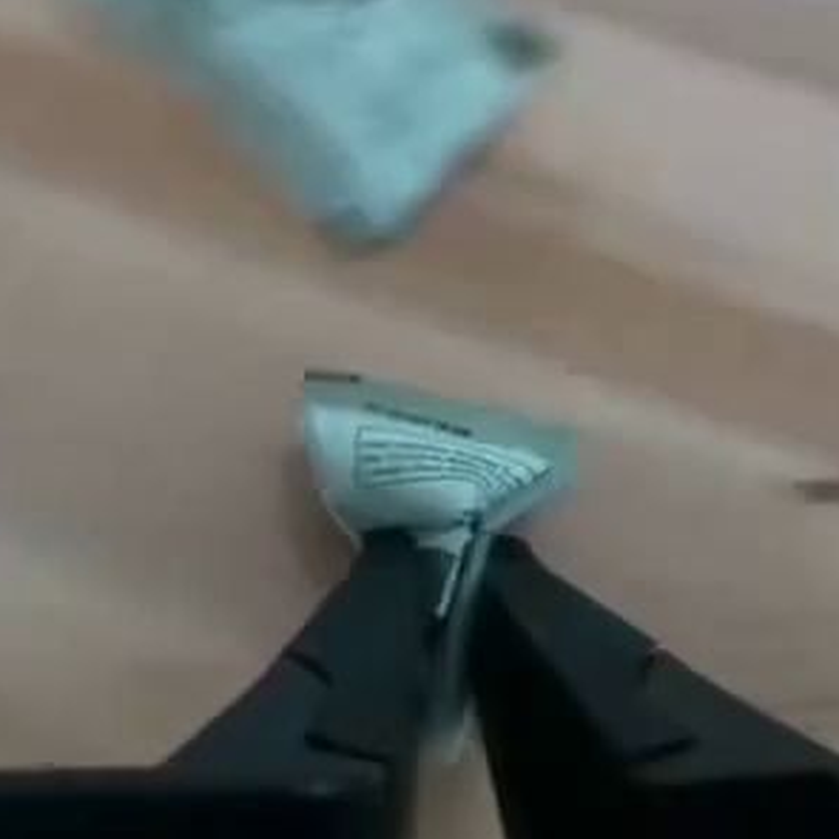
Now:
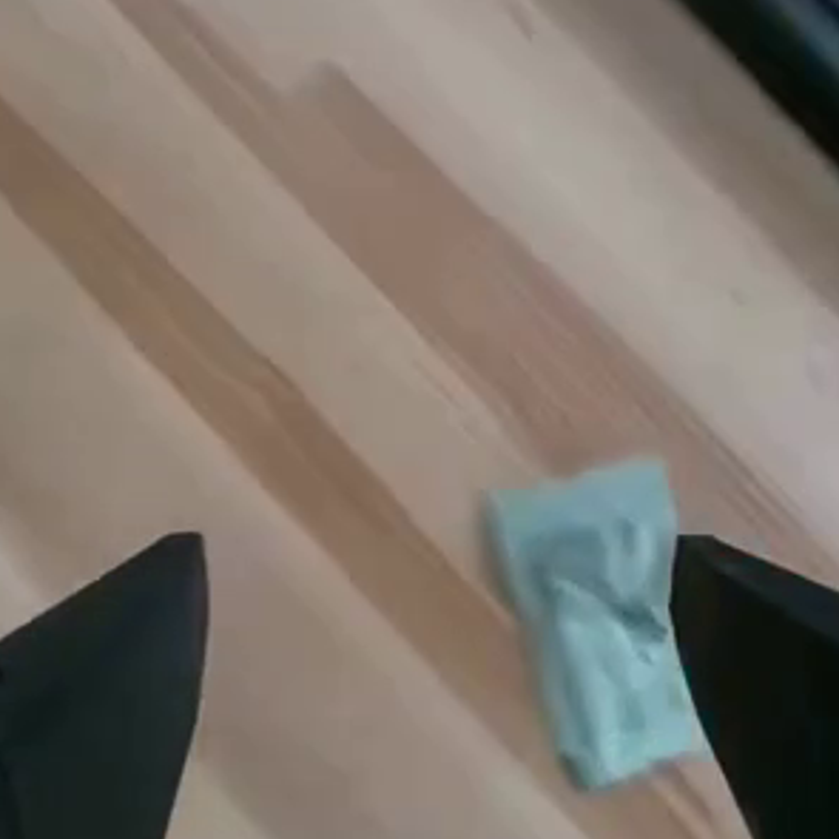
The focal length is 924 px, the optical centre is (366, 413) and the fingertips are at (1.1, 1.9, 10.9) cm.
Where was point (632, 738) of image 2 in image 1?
[406, 144]
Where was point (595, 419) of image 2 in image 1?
out of view
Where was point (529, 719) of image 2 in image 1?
[246, 200]
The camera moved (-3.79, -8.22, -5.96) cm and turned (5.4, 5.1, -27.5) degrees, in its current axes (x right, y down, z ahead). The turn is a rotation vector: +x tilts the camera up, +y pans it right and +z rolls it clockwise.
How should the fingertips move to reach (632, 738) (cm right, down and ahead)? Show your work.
Same point in image 1: (406, 144)
Lens distortion: small
Corrected for the turn = (406, 144) rotated by (-5.4, -5.1, 27.5) degrees = (423, 262)
Disparity in y = 262 - 738 = -476 px
Pixels from centre = 262 - 413 = -151 px
Depth = (focal length * move down - pixels from centre * move ahead) / disparity = (924 * (-8.22) - (-151) * (-5.96)) / (-476) = (-7595.28 - 899.96) / (-476) = -8495.24 / (-476) = 17.8 cm
Right of the camera = (x - centre x) * depth / focal length = (632 - 366) * 17.8 / 924 = 5.1 cm
Down from the camera = (y - centre y) * depth / focal length = (738 - 413) * 17.8 / 924 = 6.3 cm
From the fingertips = (right, down, depth) - fingertips = (5.1, 6.3, 17.8) - (1.1, 1.9, 10.9) = (4.0, 4.4, 6.9) cm
Would the fingertips close on that exact spot? no
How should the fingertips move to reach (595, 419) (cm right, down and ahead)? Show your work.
Same point in image 1: out of view, so can't triangulate
Depth: about 19.0 cm
Right of the camera = (x - centre x) * depth / focal length = (595 - 366) * 19.0 / 924 = 4.7 cm
Down from the camera = (y - centre y) * depth / focal length = (419 - 413) * 19.0 / 924 = 0.1 cm
From the fingertips = (right, down, depth) - fingertips = (4.7, 0.1, 19.0) - (1.1, 1.9, 10.9) = (3.6, -1.8, 8.1) cm
Would the fingertips close on that exact spot? no
